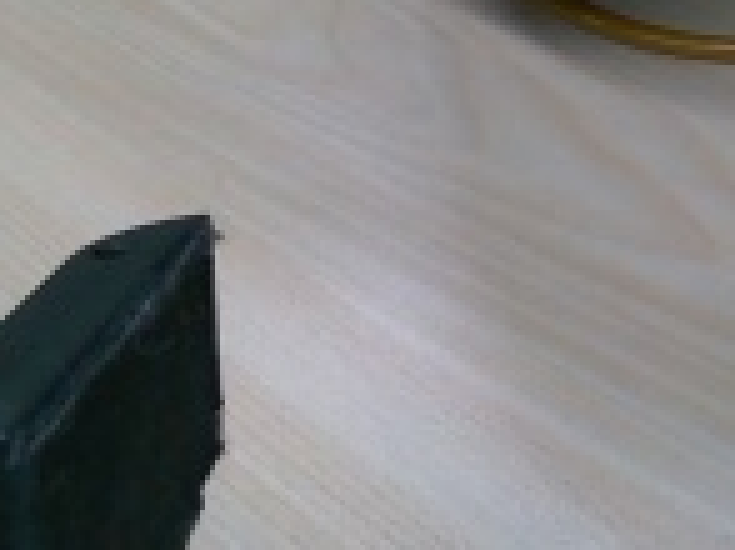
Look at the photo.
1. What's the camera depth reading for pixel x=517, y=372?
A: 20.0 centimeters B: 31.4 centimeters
A: 20.0 centimeters
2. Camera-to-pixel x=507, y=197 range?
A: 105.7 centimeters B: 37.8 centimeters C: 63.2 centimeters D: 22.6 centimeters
D: 22.6 centimeters
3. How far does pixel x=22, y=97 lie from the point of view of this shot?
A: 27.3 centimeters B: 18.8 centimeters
A: 27.3 centimeters
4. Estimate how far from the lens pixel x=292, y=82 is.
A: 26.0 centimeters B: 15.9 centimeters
A: 26.0 centimeters
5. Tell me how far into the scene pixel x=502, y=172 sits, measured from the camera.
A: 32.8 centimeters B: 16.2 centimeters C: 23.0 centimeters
C: 23.0 centimeters
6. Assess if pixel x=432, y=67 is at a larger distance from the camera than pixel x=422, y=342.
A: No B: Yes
B: Yes
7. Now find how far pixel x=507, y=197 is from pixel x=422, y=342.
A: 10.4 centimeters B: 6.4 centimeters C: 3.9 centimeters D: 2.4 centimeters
C: 3.9 centimeters
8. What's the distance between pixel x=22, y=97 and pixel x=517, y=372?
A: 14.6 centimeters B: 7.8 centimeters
A: 14.6 centimeters
